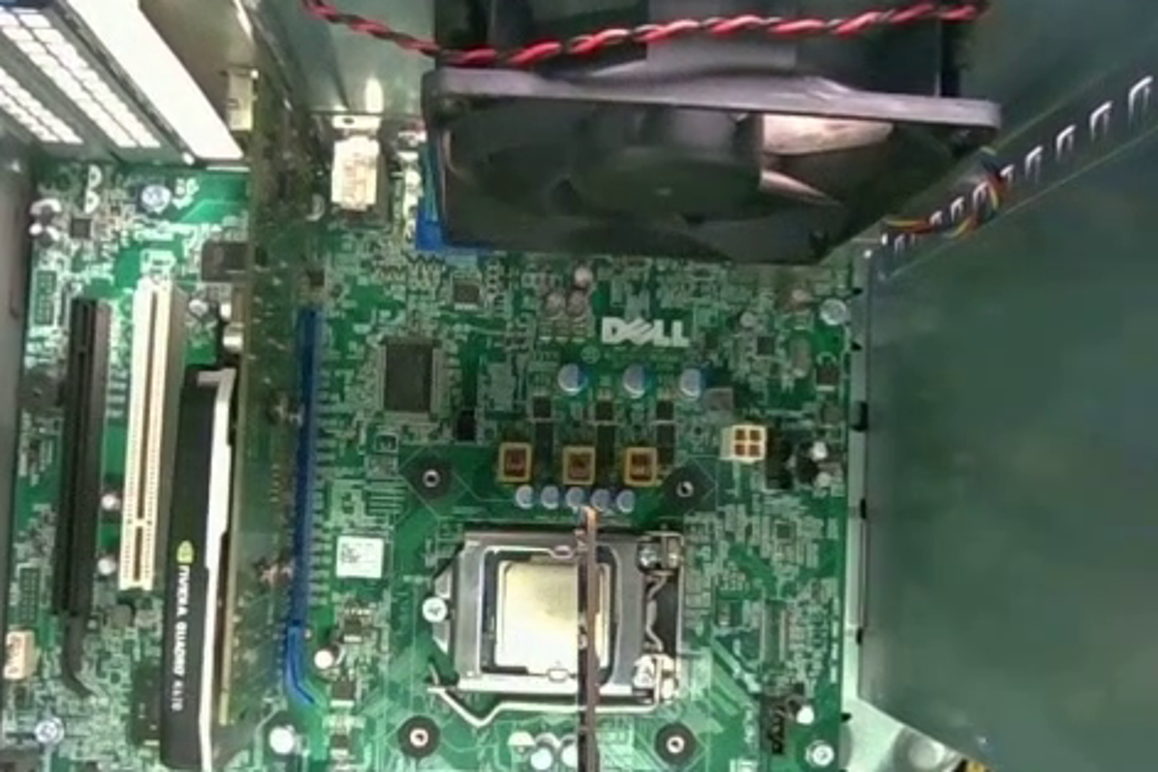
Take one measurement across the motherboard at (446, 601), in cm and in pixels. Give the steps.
Physical size ~ 24.2 cm
Edge pixels: (12, 557), (839, 641)
Size in pixels = sqrt((839 - 12)**2 + (641 - 557)**2) = 831 px
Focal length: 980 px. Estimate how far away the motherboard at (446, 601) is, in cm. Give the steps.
Depth = focal length * physical size / size in pixels = 980 * 24.2 / 831 = 28.5 cm
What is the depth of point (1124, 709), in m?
0.175
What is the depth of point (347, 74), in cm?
22.6
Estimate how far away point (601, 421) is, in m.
0.290
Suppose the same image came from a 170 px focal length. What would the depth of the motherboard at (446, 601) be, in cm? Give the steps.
Depth = focal length * physical size / size in pixels = 170 * 24.2 / 831 = 5.0 cm
